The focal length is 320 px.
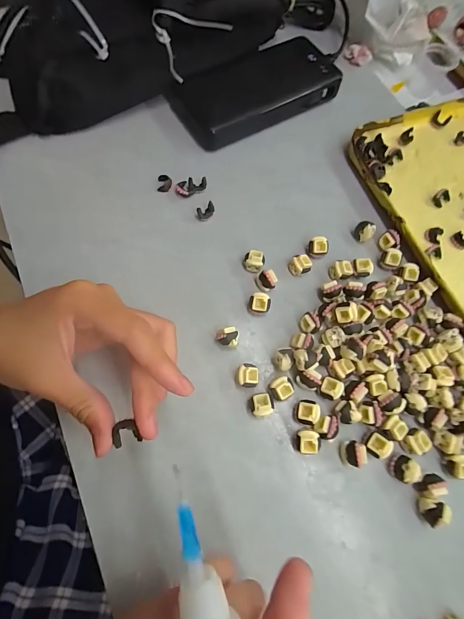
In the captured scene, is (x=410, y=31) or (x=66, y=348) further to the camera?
(x=410, y=31)

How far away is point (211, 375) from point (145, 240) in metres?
0.124

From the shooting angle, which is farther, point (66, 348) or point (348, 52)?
point (348, 52)

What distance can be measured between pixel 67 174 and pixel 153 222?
9.2cm

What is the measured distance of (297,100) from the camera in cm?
30.1

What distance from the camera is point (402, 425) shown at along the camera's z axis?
0.210m

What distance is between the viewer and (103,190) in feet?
0.908

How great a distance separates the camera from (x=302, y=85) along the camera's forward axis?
0.986 feet

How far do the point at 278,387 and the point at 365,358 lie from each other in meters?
0.066

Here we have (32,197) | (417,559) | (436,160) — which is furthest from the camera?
(436,160)

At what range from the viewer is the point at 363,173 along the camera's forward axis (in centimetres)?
28.6

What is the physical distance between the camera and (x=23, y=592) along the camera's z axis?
0.290m

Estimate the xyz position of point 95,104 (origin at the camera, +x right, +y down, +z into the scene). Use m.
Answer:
(-0.127, -0.192, 0.295)

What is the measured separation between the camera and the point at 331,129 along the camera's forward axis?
0.315 meters

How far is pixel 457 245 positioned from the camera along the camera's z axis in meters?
0.273

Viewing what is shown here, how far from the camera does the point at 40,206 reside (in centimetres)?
26.4

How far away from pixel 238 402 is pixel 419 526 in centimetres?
14.0

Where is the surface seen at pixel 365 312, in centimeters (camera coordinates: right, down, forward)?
(9.9, 0.2, 23.4)

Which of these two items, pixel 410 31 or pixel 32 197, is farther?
pixel 410 31

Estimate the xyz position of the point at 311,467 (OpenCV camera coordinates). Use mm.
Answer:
(53, 106, 213)

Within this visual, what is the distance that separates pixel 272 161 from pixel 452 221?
0.170 metres

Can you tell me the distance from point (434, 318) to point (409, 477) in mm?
112

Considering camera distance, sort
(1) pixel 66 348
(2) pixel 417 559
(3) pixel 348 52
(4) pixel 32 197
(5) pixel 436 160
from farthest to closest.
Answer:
(3) pixel 348 52, (5) pixel 436 160, (4) pixel 32 197, (2) pixel 417 559, (1) pixel 66 348
